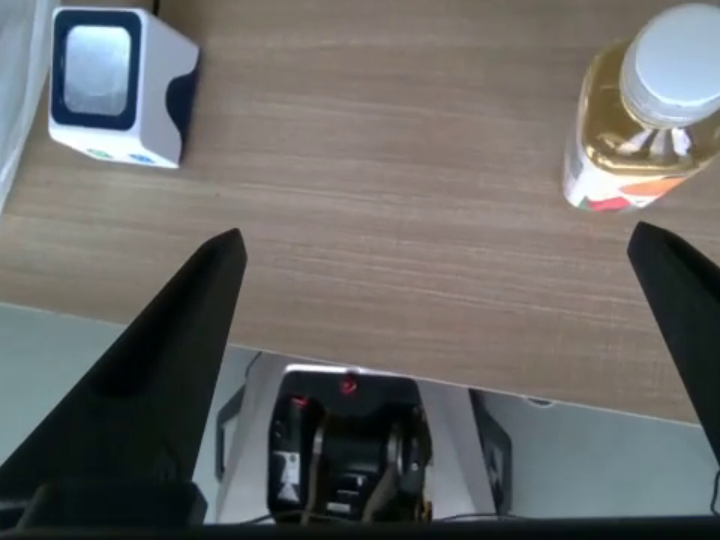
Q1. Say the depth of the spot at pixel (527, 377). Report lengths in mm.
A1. 350 millimeters.

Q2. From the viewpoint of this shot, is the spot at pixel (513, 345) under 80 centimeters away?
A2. Yes.

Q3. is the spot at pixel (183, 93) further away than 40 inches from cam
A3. No.

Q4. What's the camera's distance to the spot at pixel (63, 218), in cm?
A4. 48.2 centimeters.

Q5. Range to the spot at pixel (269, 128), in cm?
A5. 42.5 centimeters.

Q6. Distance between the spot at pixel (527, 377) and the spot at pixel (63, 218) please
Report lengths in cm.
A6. 44.0 centimeters.

